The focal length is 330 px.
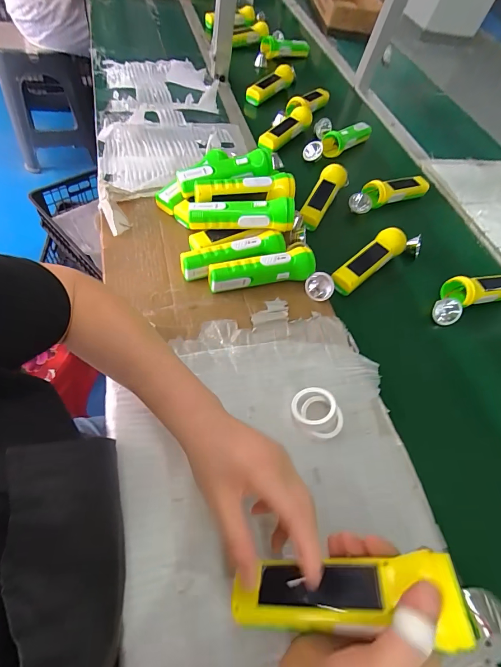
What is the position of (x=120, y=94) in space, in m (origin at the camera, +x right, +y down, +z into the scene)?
(-0.261, -0.477, 0.648)

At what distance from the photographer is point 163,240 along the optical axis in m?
0.531

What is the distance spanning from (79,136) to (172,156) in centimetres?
94.6

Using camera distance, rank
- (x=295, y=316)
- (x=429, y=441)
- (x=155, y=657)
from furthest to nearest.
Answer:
(x=429, y=441), (x=295, y=316), (x=155, y=657)

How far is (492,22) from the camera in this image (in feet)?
5.441

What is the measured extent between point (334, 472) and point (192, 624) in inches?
8.00

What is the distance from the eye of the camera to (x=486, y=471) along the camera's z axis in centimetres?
52.2

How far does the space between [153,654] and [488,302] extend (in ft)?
2.019

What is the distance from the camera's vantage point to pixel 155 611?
11.84 inches

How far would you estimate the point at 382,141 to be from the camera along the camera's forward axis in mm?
724

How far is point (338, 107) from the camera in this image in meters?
0.925

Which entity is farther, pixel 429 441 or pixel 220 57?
pixel 220 57

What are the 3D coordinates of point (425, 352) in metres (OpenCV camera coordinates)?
(0.282, 0.031, 0.550)

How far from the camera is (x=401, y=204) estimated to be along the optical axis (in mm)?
659

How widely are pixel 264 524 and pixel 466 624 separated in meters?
0.184

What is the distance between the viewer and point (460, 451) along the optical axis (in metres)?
0.540

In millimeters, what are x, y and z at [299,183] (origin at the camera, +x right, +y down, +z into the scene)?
(101, -312, 690)

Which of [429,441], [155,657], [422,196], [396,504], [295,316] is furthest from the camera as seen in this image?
[422,196]

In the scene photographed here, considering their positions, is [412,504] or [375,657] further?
[412,504]

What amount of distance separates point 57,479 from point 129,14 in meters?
1.005

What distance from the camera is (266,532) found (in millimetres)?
341

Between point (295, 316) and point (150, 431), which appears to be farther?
point (295, 316)

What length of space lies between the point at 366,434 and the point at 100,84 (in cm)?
77.9
